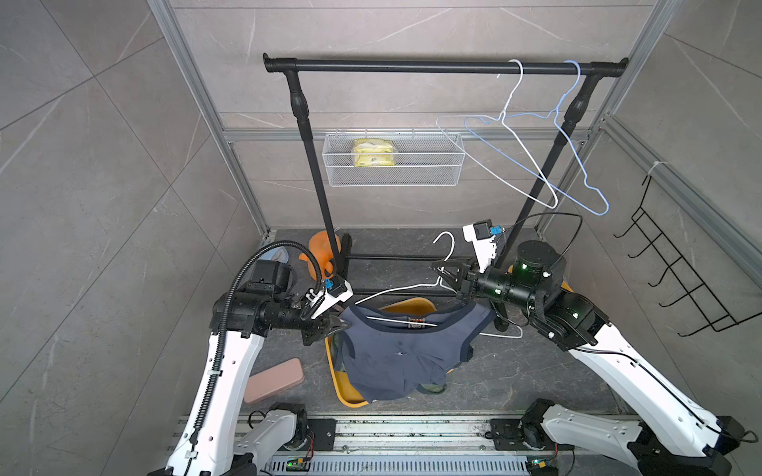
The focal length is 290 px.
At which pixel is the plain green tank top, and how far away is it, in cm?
(433, 387), 76.5 cm
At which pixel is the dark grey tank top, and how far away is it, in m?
(382, 355), 0.750 m
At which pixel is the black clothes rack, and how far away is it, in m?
(576, 110), 0.577 m
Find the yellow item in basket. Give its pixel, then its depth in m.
(368, 152), 0.887 m
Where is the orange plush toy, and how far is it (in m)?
(319, 242), 1.074 m
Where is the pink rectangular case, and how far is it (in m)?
(260, 384), 0.839 m
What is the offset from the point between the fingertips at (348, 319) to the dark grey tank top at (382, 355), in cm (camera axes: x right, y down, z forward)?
7.6, 11.6, 10.0
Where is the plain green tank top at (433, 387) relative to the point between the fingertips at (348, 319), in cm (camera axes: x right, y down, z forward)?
21.0, 20.7, 11.6
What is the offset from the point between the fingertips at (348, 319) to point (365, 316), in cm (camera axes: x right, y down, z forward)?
3.8, -0.5, 1.2
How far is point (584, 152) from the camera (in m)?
0.972
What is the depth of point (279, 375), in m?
0.845
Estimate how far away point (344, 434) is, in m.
0.765
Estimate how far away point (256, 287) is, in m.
0.509
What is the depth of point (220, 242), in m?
0.960
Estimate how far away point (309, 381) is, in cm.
84.2
